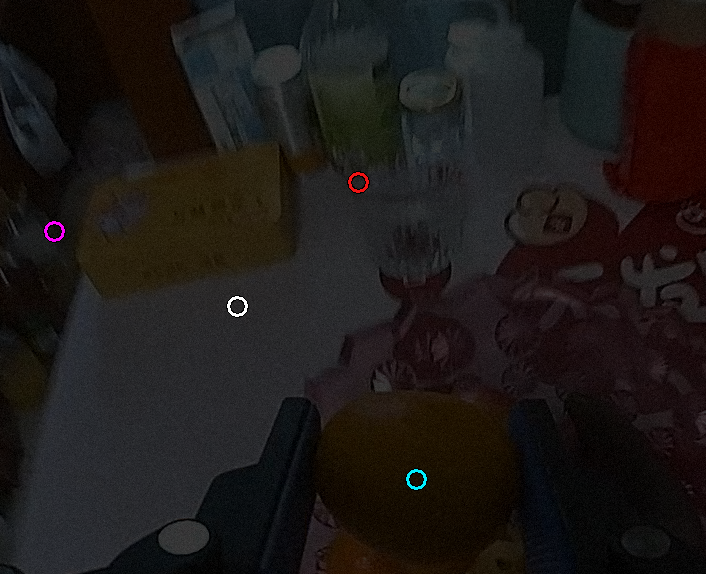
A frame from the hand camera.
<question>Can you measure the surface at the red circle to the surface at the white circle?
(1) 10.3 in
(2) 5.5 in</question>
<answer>2</answer>
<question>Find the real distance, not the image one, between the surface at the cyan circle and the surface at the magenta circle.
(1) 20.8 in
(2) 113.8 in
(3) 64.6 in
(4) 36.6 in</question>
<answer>3</answer>
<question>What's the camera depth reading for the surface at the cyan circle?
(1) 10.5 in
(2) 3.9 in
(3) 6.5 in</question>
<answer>2</answer>
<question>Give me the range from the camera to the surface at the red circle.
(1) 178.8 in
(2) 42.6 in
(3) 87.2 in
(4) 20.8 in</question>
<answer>4</answer>
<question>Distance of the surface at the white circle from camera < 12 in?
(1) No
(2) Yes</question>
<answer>1</answer>
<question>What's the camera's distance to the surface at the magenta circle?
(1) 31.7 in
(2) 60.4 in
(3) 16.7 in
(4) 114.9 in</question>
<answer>2</answer>
